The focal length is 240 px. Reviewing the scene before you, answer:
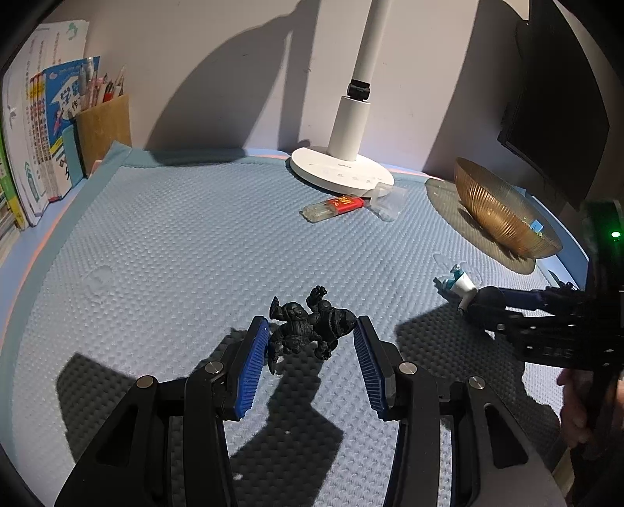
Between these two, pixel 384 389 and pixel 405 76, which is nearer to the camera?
pixel 384 389

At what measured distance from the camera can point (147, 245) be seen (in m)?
0.174

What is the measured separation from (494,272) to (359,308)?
0.732ft

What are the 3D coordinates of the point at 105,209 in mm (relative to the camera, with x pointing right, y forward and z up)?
(-230, 193, 58)

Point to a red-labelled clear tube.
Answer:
[335,205]

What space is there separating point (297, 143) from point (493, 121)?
19.68 inches

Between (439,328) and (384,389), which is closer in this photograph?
(384,389)

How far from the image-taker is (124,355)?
10.9 centimetres

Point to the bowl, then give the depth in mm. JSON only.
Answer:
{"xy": [503, 218], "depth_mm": 252}

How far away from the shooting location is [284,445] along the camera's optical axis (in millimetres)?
99

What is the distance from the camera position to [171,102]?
284 mm

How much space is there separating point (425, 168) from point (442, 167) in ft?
0.173

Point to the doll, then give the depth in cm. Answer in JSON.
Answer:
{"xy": [463, 288], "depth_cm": 18.8}

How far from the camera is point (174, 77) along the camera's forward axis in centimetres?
25.3

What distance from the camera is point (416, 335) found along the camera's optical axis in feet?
0.543

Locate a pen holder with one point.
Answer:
(103, 129)

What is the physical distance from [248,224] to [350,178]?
0.519 feet

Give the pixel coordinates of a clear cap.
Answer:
[385, 201]

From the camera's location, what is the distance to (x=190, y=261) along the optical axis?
0.174 meters

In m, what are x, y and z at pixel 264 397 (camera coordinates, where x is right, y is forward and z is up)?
(-0.025, 0.117, -0.077)

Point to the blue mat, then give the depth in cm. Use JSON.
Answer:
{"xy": [175, 242], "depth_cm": 18.4}

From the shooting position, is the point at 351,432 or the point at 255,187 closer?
the point at 351,432

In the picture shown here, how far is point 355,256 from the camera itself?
0.217m
